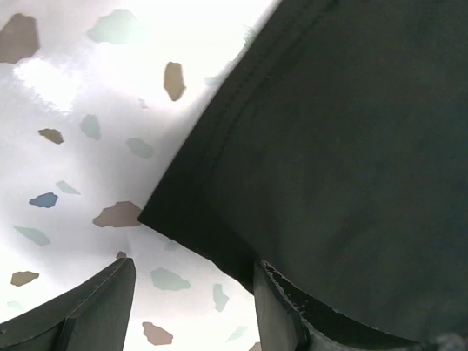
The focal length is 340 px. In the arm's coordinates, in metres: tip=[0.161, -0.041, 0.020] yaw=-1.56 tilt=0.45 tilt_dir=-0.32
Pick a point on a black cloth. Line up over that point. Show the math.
Black cloth: at (330, 165)
Going straight down, the gripper lands at: (189, 250)
Gap right in the image ≈ 0.064 m
Gap up in the image ≈ 0.040 m
Image right, in the arm's axes = (cos(yaw), sin(yaw)) = (cos(-1.56), sin(-1.56)) = (0.011, -1.000)
Image up, in the arm's axes = (-sin(yaw), cos(yaw)) = (1.000, 0.011)
Move = gap right × image right + gap up × image up = 0.064 × (0.011, -1.000) + 0.040 × (1.000, 0.011) = (0.041, -0.064) m
Target = tip + move = (0.161, -0.041) + (0.041, -0.064) = (0.202, -0.105) m
Length of the move = √(0.041² + (-0.064)²) = 0.076 m
Lined up before the move (within 0.02 m)? 0.076 ≥ 0.02, so no
